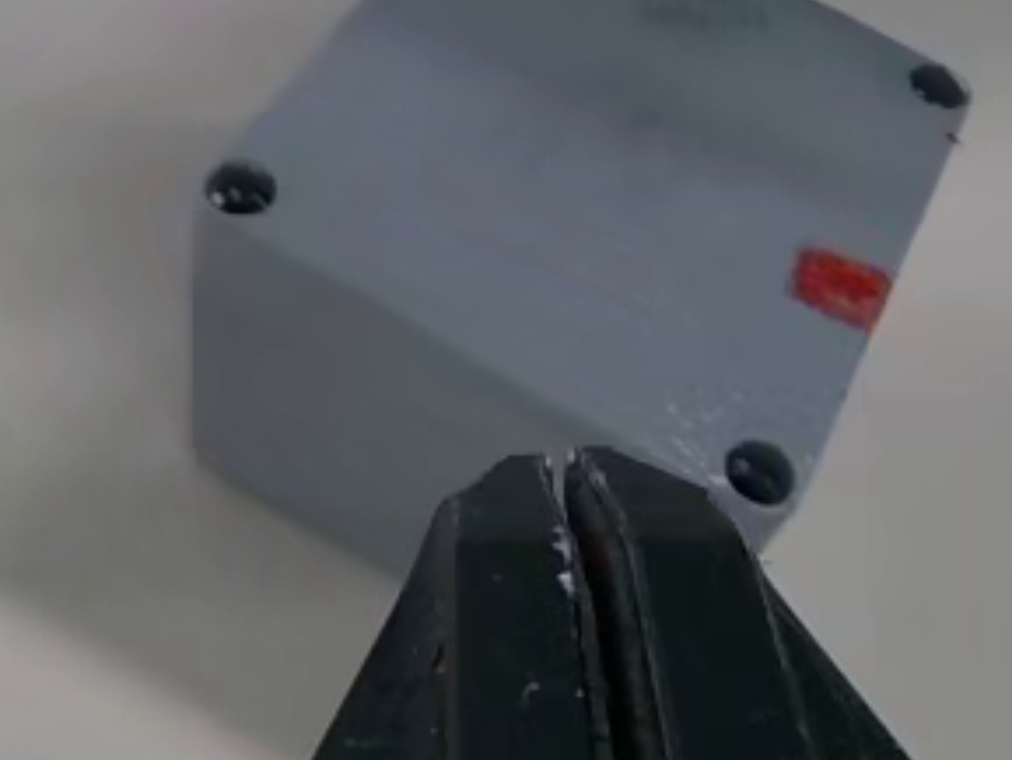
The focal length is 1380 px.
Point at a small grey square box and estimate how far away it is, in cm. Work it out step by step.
Pixel: (586, 190)
Edge pixels: (265, 116), (838, 402)
Size in the image = √((838 - 265)² + (402 - 116)²) = 640 px
Actual size ≈ 7.0 cm
Depth = focal length · actual size / size in the image = 1380 · 7.0 / 640 = 15.1 cm
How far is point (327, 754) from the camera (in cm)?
6.7
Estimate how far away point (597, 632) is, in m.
0.074
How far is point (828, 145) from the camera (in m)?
0.168
